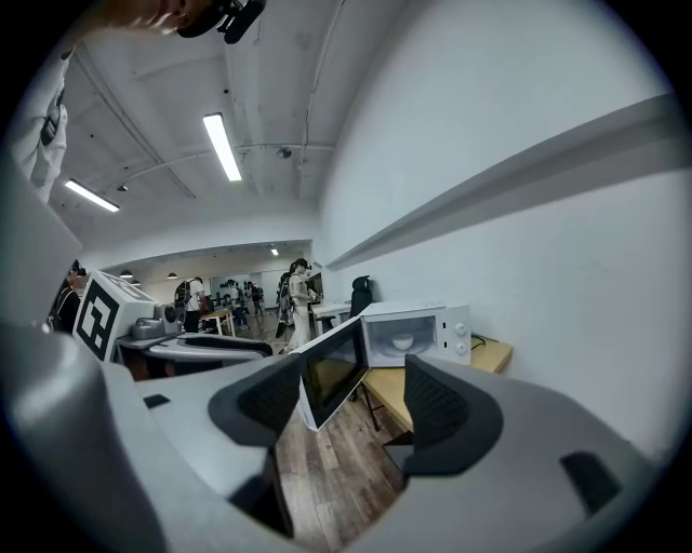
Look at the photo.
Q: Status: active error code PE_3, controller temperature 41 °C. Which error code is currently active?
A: The active error code is PE_3.
Q: From the viewpoint of this shot, is the surface at column 345, row 139 under 1 meter away? (yes/no)
A: no
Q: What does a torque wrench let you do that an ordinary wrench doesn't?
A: It lets you tighten a bolt to a specific, measured torque.
Q: How far does the camera sit from the surface at column 213, row 287 in m? Leave out the unit.
A: 4.91
Q: Which is farther out, the surface at column 242, row 238 or the surface at column 331, row 317?
A: surface at column 242, row 238
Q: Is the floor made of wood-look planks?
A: Yes, it is.
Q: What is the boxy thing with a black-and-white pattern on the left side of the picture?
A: A white cube with a marker pattern
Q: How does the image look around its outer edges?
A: The corners fade to black and the view is curved, as with a fisheye lens.
Q: Estimate how far from the lens the bowl located at column 402, row 341 is. Report lengths in m. Leave out the unit.
A: 0.69
